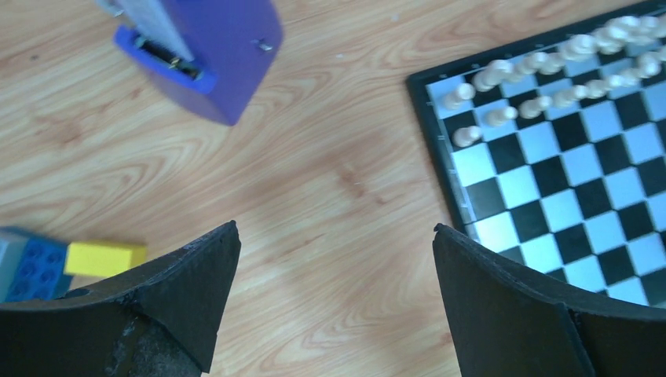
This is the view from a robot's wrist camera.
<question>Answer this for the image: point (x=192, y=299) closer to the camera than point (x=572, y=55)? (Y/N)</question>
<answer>Y</answer>
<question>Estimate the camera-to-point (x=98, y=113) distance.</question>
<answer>30.2 centimetres</answer>
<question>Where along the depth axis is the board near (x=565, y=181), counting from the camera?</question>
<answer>30.4 centimetres</answer>
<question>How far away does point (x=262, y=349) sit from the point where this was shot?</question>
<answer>30.2 centimetres</answer>
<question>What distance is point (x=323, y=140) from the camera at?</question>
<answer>31.1 centimetres</answer>
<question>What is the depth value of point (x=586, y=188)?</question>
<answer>30.5 centimetres</answer>
